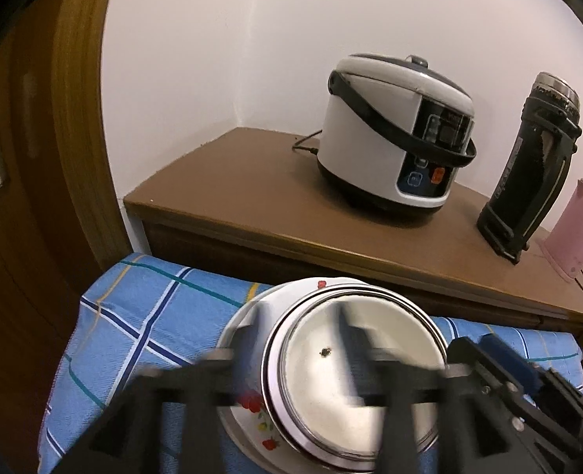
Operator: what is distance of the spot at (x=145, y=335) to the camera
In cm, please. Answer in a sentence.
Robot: The camera is separated from the spot at (x=145, y=335) by 17.8 cm.
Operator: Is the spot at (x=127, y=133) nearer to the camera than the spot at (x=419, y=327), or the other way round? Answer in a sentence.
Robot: The spot at (x=419, y=327) and the spot at (x=127, y=133) differ in depth, and the closer of them is the spot at (x=419, y=327).
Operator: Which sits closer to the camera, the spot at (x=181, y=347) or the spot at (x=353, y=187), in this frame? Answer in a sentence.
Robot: Measured from the camera, the closer of the spot at (x=181, y=347) and the spot at (x=353, y=187) is the spot at (x=181, y=347).
